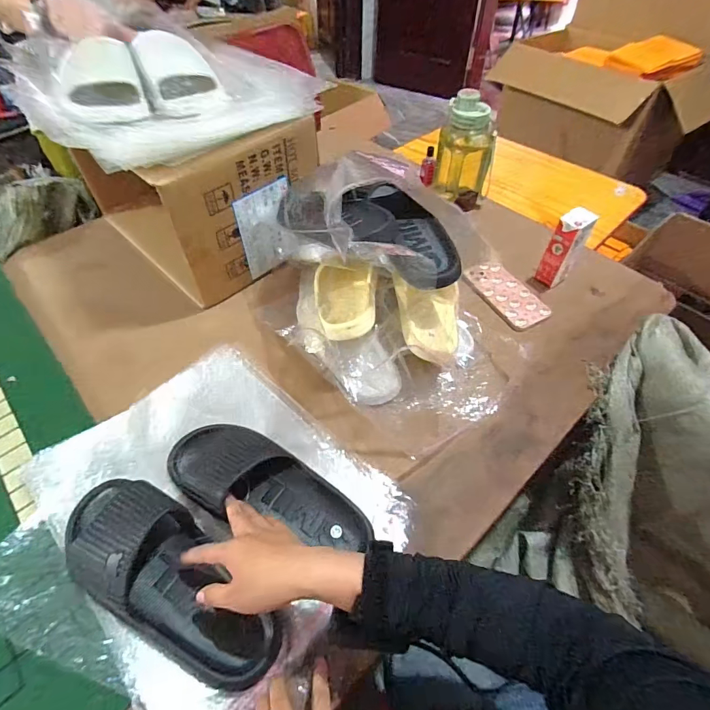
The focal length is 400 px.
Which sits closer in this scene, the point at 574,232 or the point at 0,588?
the point at 0,588

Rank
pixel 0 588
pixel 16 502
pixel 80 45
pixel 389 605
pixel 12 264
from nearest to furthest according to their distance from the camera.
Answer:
pixel 389 605
pixel 0 588
pixel 16 502
pixel 80 45
pixel 12 264

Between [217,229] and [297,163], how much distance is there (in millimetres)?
172

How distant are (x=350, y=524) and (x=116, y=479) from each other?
0.289 meters

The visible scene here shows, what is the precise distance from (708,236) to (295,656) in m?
1.394

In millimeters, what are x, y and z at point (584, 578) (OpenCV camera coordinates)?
(365, 355, 636)

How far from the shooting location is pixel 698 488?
1.777 feet

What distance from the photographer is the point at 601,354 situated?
63.3 cm

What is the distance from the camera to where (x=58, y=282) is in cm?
72.8

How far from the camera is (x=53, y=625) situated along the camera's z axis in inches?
15.23

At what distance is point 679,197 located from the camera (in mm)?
1999

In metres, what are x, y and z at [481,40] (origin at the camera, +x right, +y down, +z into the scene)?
(0.705, -1.754, 2.231)

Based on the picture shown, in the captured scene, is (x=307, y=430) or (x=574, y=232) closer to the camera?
(x=307, y=430)

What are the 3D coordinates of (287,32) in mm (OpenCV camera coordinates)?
(-205, -976, 1211)

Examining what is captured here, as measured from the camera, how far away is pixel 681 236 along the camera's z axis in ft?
3.754

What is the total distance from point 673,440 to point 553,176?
2.396ft

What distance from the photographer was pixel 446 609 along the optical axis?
0.308m

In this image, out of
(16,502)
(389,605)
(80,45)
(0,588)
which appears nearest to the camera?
(389,605)

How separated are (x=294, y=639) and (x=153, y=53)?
770 millimetres

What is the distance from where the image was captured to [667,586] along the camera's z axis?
705 millimetres

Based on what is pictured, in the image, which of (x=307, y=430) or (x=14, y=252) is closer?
(x=307, y=430)

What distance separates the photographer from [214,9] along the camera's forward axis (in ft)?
5.793

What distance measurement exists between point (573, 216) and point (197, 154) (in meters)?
0.574
